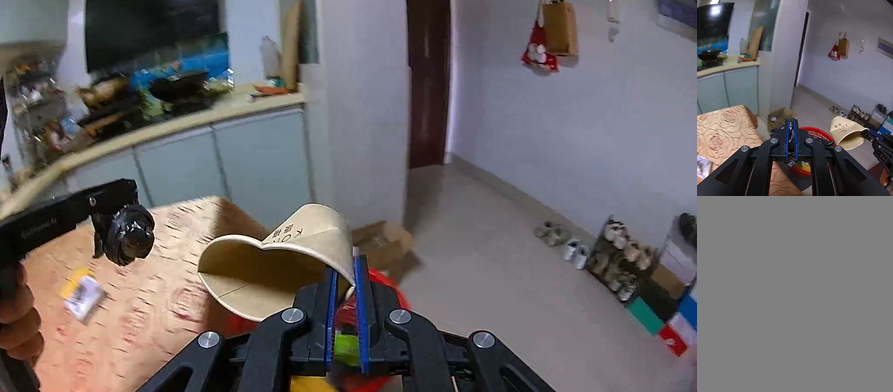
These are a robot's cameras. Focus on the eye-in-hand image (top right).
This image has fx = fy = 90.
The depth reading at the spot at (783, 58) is 791 mm.
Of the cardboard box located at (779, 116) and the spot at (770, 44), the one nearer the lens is the spot at (770, 44).
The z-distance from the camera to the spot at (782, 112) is 1120 mm.
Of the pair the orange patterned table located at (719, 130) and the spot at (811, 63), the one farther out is the spot at (811, 63).
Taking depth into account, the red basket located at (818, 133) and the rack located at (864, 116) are 1453 mm apart.
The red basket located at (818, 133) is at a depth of 368 mm.
